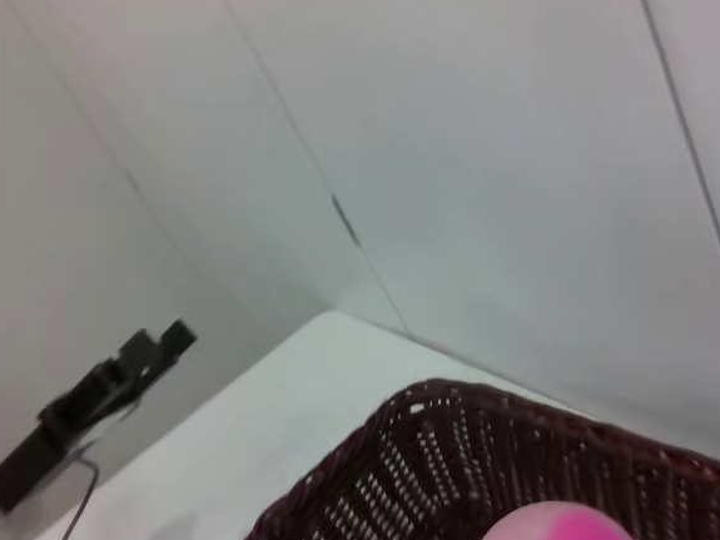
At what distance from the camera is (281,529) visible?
47.7 centimetres

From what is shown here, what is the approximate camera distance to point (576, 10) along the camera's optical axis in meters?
0.345

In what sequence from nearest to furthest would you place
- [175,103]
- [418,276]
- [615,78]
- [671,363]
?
[615,78]
[671,363]
[418,276]
[175,103]

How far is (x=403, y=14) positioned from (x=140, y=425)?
955mm

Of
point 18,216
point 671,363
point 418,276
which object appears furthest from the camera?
point 18,216

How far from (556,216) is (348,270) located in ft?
1.122

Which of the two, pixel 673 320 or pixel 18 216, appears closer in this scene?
pixel 673 320

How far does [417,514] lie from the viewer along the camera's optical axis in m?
0.540

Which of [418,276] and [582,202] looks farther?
[418,276]

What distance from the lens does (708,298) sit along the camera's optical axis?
39.4cm

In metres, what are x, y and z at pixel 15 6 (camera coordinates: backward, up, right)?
(-1.052, 0.358, -0.468)

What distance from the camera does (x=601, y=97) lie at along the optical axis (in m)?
0.365

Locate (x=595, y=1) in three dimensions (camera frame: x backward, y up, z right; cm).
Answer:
(-33.5, 11.8, 10.4)

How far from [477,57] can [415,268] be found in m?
0.258

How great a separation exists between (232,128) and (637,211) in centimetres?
48.7

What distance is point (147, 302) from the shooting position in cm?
122.5

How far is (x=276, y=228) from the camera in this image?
0.856m

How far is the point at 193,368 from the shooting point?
49.76 inches

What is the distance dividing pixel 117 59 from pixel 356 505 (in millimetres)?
669

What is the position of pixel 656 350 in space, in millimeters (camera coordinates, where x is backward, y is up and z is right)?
(-450, -48, 176)

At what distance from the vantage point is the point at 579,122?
388mm

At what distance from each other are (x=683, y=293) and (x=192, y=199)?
777 millimetres
